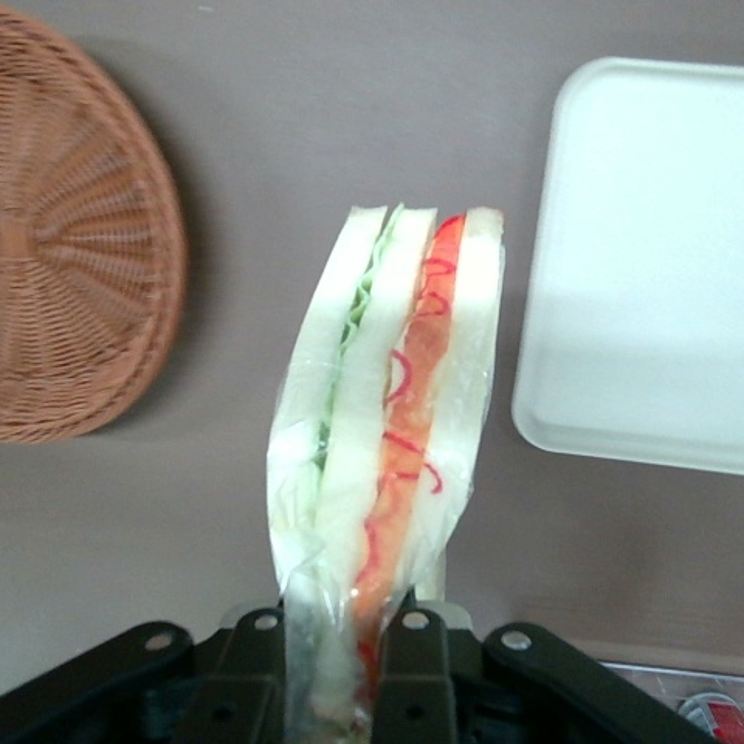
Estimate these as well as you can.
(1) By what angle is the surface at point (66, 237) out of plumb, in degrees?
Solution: 87
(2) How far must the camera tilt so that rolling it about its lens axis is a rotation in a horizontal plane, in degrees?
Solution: 18
